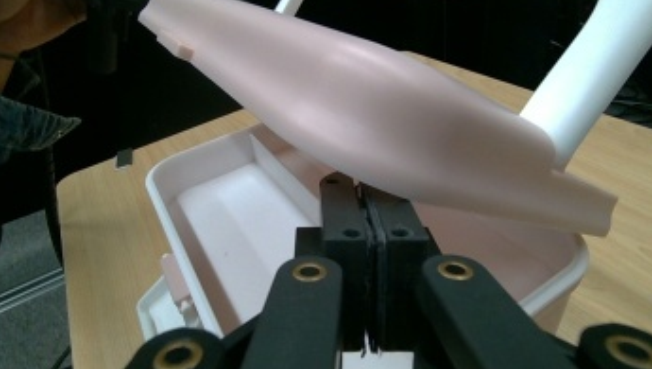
**What depth would a depth sensor at the camera report for the box at <235, 210>?**
26.5 centimeters

**Please tell me the depth of the spot at <443, 171> as seen from the camera.**
8.7 centimeters

**Please give distance of the spot at <494, 36> from the box at <235, 210>.**
153.0 centimeters

**hey which is further back, the spot at <40, 343> or the spot at <242, 144>**
The spot at <40, 343>

**The spot at <615, 292> — depth?**
30.1 centimeters

